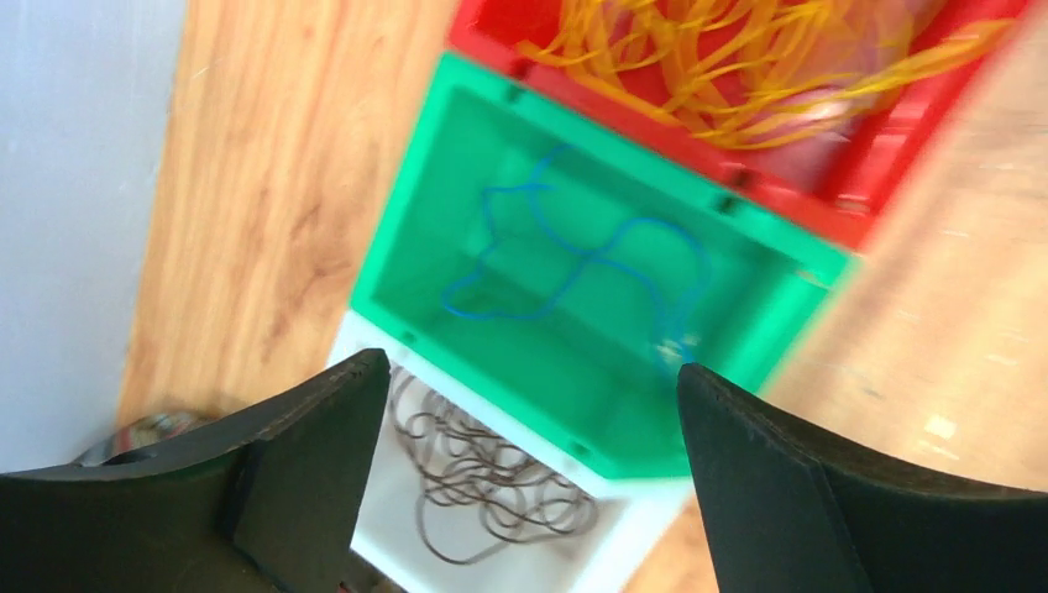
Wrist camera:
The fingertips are 6 inches off the tabletop.
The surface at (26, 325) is 3 inches above the tabletop.
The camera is 11 inches above the tabletop.
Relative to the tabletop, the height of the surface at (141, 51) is 1 inch.
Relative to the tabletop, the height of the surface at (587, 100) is 3 inches.
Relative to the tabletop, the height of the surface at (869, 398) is 0 inches.
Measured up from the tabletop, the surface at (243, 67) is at 0 inches.
